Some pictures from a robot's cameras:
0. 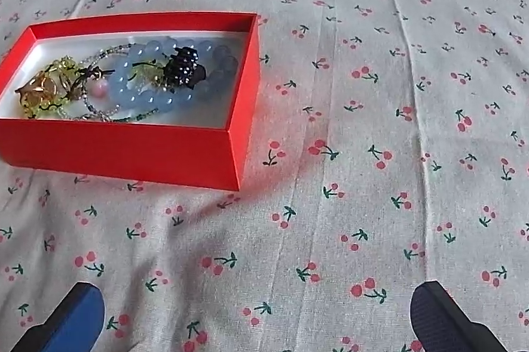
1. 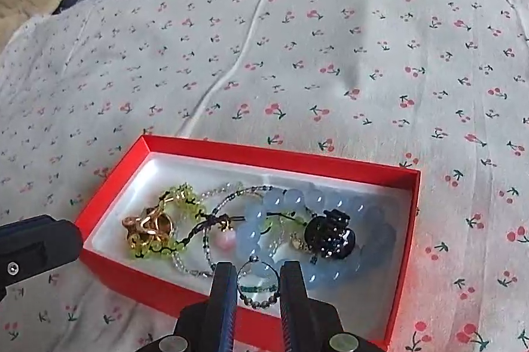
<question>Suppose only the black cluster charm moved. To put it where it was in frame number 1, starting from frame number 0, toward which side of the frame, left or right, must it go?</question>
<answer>Right</answer>
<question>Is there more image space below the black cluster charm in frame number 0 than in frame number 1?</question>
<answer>Yes</answer>
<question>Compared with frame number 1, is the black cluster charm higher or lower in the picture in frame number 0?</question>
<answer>Higher</answer>
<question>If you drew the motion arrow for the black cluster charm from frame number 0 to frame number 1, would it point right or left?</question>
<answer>Right</answer>
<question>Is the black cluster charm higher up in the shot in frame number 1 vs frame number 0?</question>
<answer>No</answer>
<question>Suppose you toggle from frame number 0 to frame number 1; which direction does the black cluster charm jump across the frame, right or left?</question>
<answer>Right</answer>
